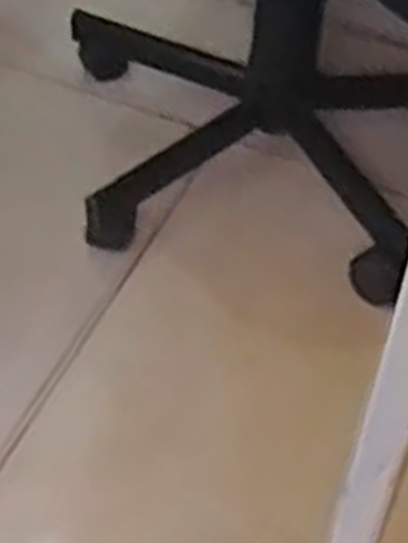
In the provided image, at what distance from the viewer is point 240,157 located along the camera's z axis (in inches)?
44.30

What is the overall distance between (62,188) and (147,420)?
11.78 inches

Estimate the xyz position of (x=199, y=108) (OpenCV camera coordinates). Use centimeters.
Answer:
(-0.5, -19.5, 125.8)

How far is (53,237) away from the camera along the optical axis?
1.136m

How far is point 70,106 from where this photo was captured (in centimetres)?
120.6

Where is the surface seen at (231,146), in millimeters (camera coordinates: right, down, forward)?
(29, -133, 1127)

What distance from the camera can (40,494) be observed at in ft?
3.082

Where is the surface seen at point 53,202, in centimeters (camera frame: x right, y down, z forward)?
(-16.6, -7.6, 115.9)

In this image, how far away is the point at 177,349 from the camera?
104.7 centimetres

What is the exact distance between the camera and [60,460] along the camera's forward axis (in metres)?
0.963

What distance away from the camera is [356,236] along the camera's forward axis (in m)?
1.093

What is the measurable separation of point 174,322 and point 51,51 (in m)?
0.392

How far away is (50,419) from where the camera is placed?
989 millimetres

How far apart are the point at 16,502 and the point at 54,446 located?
6.3cm

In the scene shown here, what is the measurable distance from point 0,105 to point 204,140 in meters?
0.269

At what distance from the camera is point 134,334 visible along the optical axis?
41.51 inches
